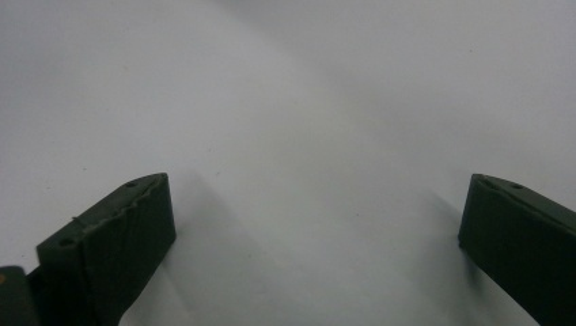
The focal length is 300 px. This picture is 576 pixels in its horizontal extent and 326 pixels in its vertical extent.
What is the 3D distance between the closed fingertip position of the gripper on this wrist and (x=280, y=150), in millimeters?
21

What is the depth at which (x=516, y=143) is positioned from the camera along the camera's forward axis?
12.4cm

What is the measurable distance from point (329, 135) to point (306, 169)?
0.058ft

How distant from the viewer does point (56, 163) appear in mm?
125

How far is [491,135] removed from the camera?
12.5cm

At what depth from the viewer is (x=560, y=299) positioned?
6.4 cm

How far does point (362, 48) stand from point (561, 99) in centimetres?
9.2

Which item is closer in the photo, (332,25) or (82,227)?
(82,227)

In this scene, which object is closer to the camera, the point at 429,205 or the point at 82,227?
the point at 82,227

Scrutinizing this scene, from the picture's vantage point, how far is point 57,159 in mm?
126

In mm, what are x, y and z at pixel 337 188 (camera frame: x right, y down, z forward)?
(20, 10, 115)

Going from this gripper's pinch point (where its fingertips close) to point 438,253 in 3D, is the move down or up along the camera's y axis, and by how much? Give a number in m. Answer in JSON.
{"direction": "down", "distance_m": 0.027}

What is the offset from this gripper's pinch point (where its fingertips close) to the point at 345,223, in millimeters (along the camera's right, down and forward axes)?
(13, 17, 0)

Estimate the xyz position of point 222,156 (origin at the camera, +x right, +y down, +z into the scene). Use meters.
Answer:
(-0.027, -0.002, 0.123)

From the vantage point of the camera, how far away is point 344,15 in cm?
15.4

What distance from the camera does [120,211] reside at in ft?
0.20

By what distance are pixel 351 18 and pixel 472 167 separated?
9.4cm

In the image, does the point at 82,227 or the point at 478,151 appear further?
the point at 478,151

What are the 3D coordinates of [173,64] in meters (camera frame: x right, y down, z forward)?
(-0.056, -0.048, 0.144)

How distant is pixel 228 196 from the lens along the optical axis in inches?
4.62

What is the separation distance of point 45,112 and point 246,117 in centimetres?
9.4

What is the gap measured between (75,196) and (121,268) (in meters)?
0.08

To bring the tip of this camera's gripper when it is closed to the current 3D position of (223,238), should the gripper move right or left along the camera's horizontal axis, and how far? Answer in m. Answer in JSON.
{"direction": "left", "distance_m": 0.033}

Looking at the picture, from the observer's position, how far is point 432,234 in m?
0.11

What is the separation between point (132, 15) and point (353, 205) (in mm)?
151
